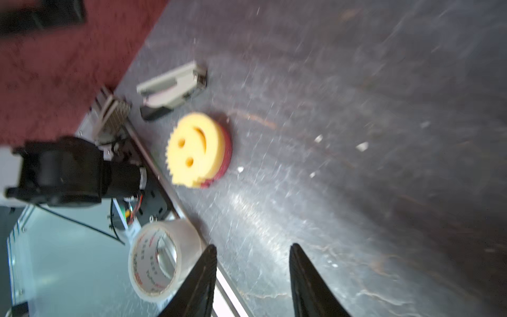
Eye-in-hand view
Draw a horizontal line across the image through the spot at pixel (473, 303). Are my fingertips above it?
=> Yes.
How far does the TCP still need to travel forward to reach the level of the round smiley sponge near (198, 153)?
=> The approach-axis offset between the TCP and the round smiley sponge near (198, 153) is 0.167 m.
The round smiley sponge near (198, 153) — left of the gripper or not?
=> yes
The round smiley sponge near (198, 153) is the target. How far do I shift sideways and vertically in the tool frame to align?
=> The alignment correction needed for the round smiley sponge near (198, 153) in the end effector's frame is 0.076 m to the left and 0.025 m down.
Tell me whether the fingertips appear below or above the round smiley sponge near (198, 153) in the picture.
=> The fingertips appear below the round smiley sponge near (198, 153) in the picture.
